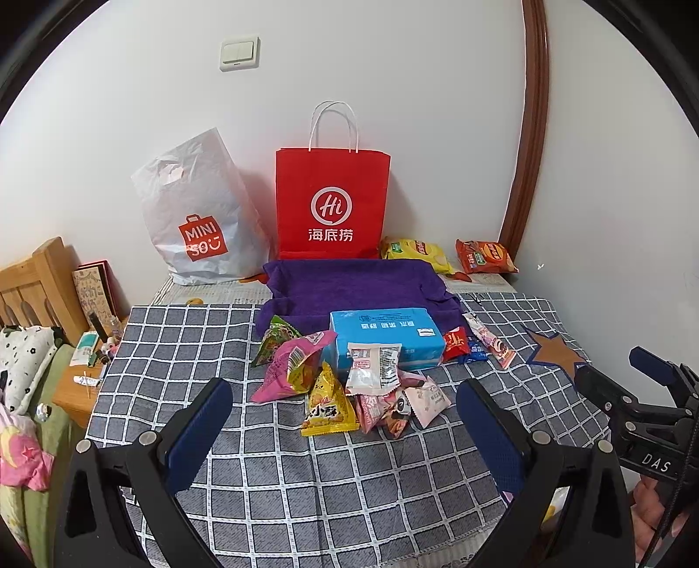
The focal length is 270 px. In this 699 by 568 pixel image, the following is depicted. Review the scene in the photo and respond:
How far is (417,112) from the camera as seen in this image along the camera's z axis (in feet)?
1.70

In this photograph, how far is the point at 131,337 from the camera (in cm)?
36.9

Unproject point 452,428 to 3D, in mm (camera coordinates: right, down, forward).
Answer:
(135, 157, 292)

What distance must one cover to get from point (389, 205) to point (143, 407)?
26.70 inches

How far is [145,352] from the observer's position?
35.1 centimetres

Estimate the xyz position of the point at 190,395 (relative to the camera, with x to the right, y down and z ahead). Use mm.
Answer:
(-209, 125, 309)

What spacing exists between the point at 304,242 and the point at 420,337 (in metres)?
0.34

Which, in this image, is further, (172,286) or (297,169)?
(172,286)

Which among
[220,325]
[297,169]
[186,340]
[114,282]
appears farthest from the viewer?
[114,282]

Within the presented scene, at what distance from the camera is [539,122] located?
1.611ft

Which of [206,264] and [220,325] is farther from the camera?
[206,264]

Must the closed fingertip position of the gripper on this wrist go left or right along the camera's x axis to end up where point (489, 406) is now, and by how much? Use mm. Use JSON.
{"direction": "right", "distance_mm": 53}

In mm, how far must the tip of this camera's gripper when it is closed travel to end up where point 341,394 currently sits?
183

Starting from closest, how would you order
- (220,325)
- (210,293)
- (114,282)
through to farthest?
(220,325)
(210,293)
(114,282)

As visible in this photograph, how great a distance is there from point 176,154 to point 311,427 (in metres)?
0.47

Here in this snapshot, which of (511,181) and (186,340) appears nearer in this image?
(186,340)

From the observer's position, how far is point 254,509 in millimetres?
205

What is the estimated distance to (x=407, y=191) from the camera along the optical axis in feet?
2.11

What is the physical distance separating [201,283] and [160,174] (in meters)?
0.26

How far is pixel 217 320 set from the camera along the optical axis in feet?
1.42

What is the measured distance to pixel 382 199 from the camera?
0.53m

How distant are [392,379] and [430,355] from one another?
104 mm

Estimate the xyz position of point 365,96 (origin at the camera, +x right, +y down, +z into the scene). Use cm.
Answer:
(4.9, -47.5, 48.2)

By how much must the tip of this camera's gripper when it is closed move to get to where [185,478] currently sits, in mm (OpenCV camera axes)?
(-50, 20, -70)

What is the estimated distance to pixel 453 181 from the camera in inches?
25.32

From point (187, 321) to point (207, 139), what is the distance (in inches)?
12.78

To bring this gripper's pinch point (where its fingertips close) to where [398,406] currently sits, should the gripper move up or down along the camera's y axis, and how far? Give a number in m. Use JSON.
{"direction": "down", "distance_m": 0.084}
